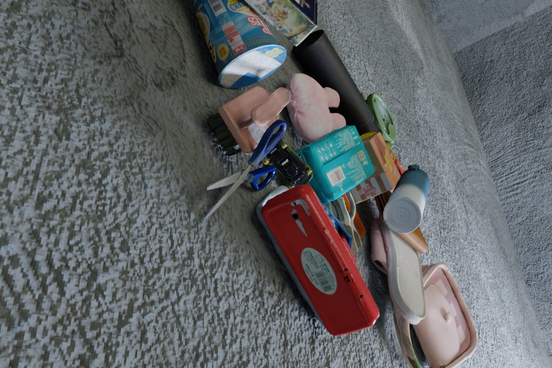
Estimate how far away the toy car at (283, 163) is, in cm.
69.2
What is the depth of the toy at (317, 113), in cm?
84.4
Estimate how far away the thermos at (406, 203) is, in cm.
90.2
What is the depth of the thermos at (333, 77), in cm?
95.9
